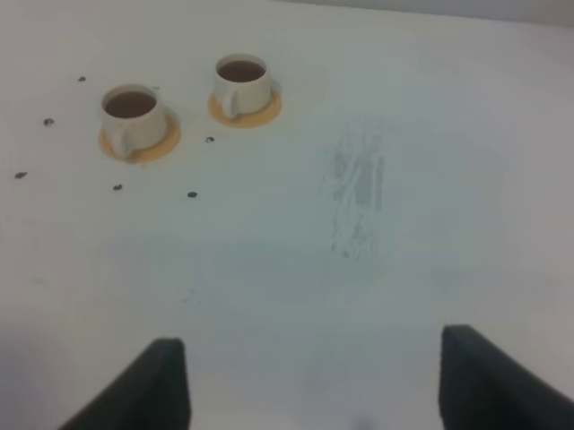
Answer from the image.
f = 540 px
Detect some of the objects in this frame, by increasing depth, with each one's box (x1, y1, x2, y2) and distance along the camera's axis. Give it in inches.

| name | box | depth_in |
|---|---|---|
| white coffee cup | [100, 84, 168, 158] | 19.0 |
| white coffee cup | [214, 54, 272, 119] | 20.4 |
| round cork coaster | [99, 115, 180, 163] | 20.6 |
| round cork coaster | [208, 90, 283, 128] | 21.4 |

